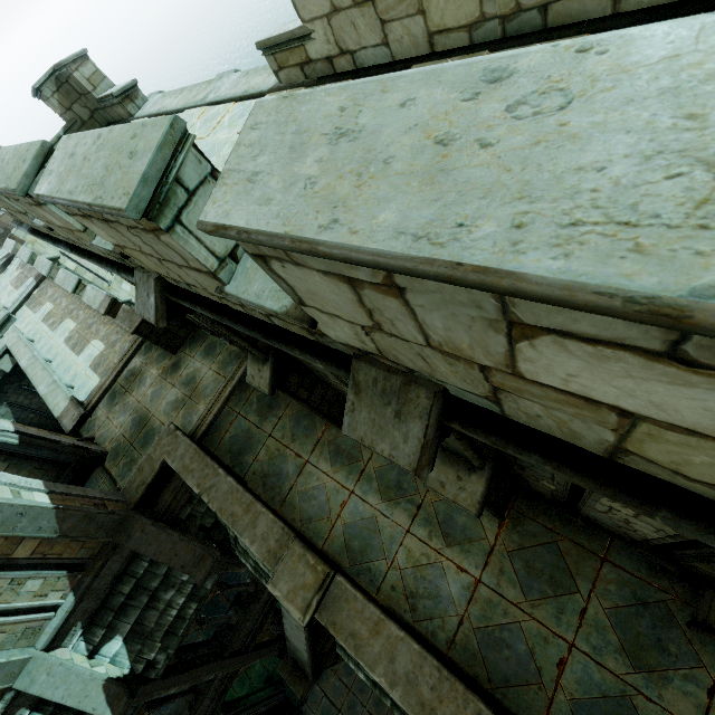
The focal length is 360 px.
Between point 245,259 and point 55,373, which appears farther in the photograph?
point 55,373

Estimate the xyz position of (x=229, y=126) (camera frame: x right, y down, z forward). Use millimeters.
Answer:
(-1997, -3602, 5582)

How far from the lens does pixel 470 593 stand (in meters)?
5.47

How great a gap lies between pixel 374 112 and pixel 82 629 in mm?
12055

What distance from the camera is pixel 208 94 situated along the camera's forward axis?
6602 millimetres

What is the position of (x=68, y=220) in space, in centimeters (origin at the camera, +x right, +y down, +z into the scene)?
(-332, -157, 411)

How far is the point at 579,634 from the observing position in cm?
477

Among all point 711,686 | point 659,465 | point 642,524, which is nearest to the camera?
point 659,465

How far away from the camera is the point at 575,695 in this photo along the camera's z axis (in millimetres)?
4535

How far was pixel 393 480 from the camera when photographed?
22.1ft

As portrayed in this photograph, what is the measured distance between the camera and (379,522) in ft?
21.4

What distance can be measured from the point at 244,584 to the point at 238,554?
258 centimetres

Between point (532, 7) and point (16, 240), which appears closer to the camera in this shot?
point (532, 7)

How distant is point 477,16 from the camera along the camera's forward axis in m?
3.32

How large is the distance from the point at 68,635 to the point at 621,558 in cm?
1137

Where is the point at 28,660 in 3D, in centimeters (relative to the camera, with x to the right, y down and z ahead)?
(-691, 637, 751)

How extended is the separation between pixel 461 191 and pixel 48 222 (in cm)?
658

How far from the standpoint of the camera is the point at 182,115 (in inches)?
269

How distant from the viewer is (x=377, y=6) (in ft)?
12.1

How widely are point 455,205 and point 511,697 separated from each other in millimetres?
6526

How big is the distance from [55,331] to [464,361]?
21.5 m

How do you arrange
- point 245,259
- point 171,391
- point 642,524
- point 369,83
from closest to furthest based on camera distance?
point 369,83 < point 245,259 < point 642,524 < point 171,391
